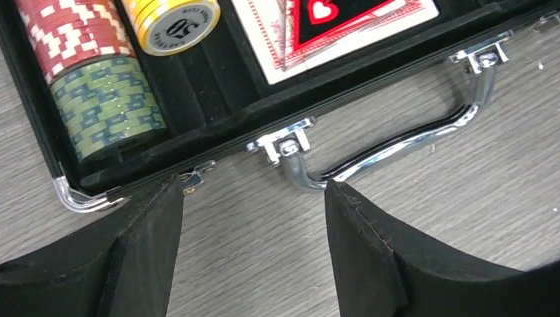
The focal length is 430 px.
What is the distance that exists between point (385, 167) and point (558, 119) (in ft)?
0.33

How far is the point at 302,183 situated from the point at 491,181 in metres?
0.10

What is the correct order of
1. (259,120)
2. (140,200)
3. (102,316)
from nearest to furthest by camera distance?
(102,316) → (140,200) → (259,120)

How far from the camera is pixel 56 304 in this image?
2.23 inches

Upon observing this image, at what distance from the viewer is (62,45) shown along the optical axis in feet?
0.55

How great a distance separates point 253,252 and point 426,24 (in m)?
0.14

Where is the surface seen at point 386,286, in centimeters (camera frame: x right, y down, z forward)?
(1.9, 2.3, 7.9)

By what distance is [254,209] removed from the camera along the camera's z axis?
0.22 metres

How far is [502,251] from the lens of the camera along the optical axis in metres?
0.23

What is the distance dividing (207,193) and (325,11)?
0.344ft

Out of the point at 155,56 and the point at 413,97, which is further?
the point at 413,97

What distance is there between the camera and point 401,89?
9.15 inches

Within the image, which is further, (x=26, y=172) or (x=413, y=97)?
(x=413, y=97)

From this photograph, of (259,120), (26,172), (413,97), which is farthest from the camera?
(413,97)

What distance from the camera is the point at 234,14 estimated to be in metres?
0.20

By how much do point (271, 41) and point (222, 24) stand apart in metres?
0.03

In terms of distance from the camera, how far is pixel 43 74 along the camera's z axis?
17.8cm

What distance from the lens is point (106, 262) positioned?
0.08 metres

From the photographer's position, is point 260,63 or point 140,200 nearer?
point 140,200

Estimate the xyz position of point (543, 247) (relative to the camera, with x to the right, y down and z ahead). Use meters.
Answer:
(0.137, 0.046, 0.233)

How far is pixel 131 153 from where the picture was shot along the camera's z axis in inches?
7.20

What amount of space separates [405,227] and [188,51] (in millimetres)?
152

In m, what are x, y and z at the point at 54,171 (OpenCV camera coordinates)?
(-0.094, 0.005, 0.176)
